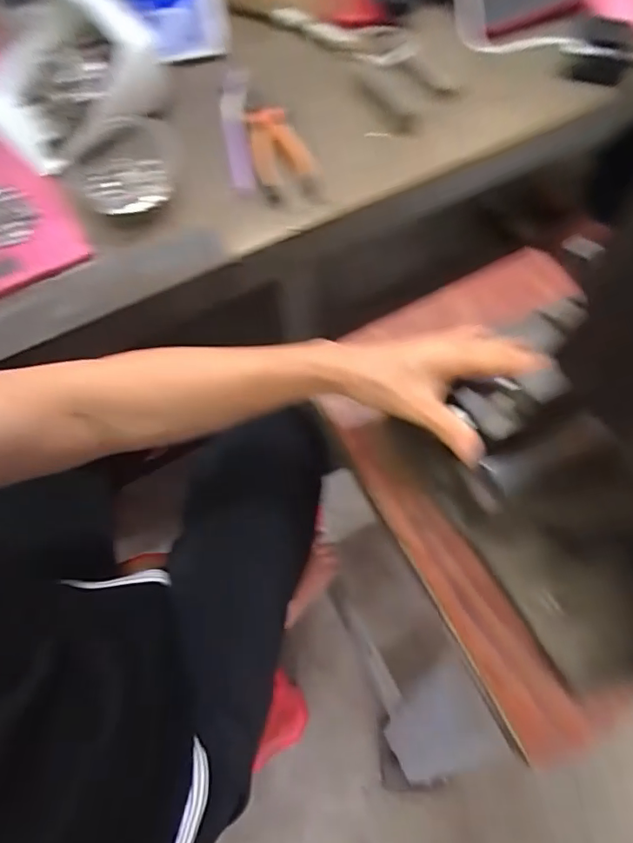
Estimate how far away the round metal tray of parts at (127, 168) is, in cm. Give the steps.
Edge pixels: (65, 174), (175, 174)
Actual size parallel to the image plane: about 11.3 cm
Size in the image = 175 - 65 = 110 px
Focal length: about 520 px
Depth = focal length * actual size / size in the image = 520 * 11.3 / 110 = 53.4 cm
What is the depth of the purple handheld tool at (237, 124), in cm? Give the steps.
Edge pixels: (231, 69), (242, 193)
Actual size parallel to the image plane: about 13.9 cm
Size in the image = sqrt((242 - 231)^2 + (193 - 69)^2) = 124 px
Depth = focal length * actual size / size in the image = 520 * 13.9 / 124 = 58.3 cm
